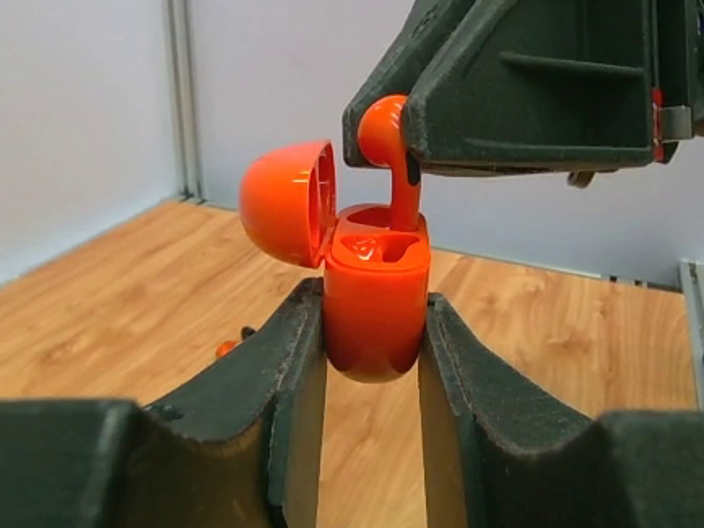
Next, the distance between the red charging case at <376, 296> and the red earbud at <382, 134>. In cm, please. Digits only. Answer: 3.4
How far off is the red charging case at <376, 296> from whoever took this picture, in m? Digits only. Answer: 0.115
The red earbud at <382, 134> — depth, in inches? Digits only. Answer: 5.0
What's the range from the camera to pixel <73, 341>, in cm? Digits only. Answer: 61.8
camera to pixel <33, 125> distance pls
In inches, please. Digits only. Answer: 29.2
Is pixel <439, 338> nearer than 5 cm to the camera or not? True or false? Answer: false
